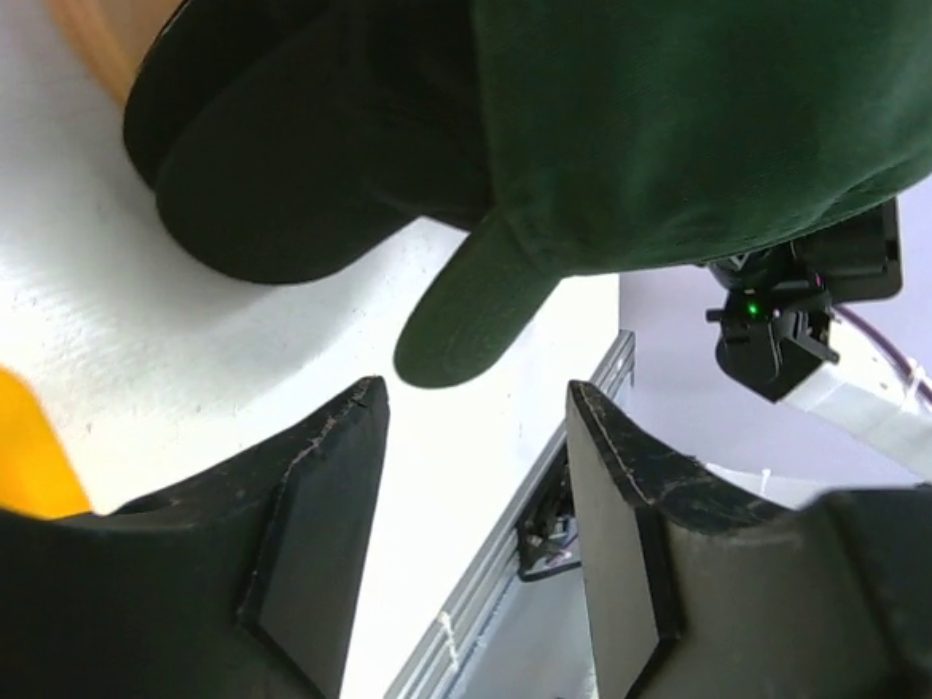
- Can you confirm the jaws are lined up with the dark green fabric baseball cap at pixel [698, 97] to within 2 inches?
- nope
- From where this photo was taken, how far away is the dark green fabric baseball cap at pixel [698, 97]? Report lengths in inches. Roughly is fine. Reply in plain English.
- Depth: 5 inches.
